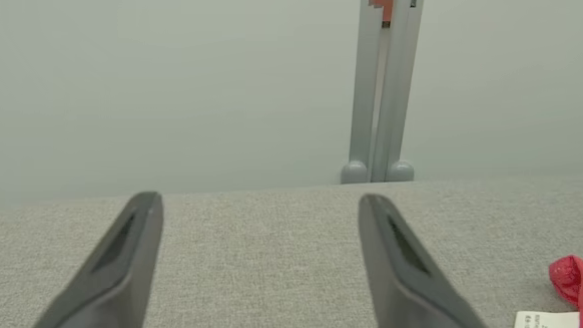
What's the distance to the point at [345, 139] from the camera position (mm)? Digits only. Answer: 747
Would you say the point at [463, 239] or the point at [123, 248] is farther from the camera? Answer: point at [463, 239]
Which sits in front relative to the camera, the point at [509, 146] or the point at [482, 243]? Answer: point at [482, 243]
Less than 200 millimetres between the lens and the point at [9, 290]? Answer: No.
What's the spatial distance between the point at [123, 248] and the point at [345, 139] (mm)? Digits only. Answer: 673
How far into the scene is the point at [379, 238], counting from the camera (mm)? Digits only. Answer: 99
